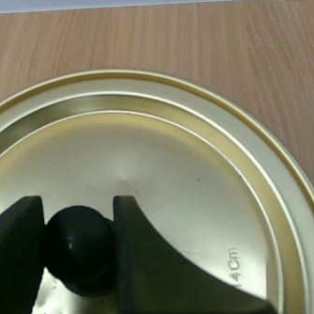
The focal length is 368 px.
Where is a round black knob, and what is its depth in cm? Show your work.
Position in the image: (81, 249)
Edges: (79, 206), (79, 295)
Size in pixels = 295 - 206 = 89 px
Real size ≈ 2.8 cm
Depth = focal length × real size / size in pixels = 368 × 2.8 / 89 = 11.6 cm
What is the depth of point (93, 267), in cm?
11.0
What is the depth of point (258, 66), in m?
0.226
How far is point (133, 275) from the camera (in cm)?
6.6
